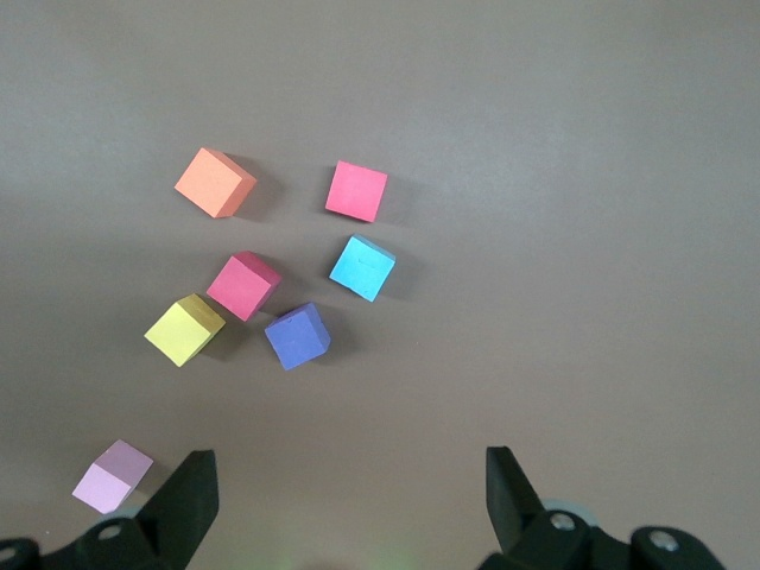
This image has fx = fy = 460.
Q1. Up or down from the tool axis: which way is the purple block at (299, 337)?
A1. down

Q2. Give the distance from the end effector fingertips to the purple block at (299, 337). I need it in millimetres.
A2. 417 mm

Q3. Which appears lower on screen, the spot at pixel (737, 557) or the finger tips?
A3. the spot at pixel (737, 557)

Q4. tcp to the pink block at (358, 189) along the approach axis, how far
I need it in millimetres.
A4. 394 mm

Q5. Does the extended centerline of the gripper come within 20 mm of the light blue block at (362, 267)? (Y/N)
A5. N

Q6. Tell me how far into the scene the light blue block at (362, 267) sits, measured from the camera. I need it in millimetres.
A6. 557 mm

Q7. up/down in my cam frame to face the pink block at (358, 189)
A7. up

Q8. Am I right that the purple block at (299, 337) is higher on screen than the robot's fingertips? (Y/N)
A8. Y

